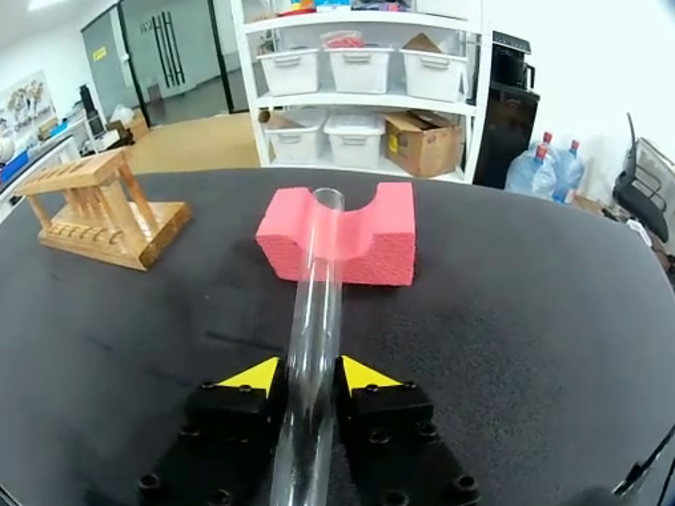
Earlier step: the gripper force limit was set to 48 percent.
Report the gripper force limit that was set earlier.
The gripper force limit was set to 48 percent.
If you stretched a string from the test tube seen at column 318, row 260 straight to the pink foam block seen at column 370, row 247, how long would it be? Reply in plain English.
Around 2.7 centimetres.
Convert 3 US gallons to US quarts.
3 US gallons is equal to 12 US quarts.
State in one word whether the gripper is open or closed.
Closed
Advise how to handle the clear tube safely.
Hold it gently but steadily and avoid knocking it against hard surfaces, since it could crack.
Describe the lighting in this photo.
The room is brightly lit, with the white walls looking washed out in places.
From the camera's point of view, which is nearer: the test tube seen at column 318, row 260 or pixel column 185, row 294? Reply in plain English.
Pretty sure it's the test tube seen at column 318, row 260.
